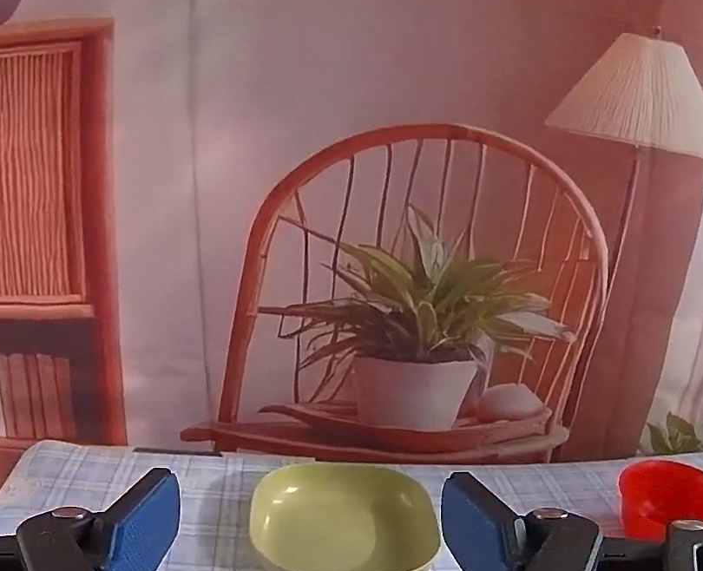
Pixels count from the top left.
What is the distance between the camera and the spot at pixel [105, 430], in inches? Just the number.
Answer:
26.7
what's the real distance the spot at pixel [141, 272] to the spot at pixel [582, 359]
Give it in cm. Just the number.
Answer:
51.3
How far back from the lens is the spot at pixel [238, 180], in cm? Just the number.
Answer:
62.1
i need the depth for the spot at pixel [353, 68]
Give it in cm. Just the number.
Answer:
59.9
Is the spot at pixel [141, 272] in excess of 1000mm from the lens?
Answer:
no
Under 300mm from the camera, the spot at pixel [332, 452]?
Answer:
no
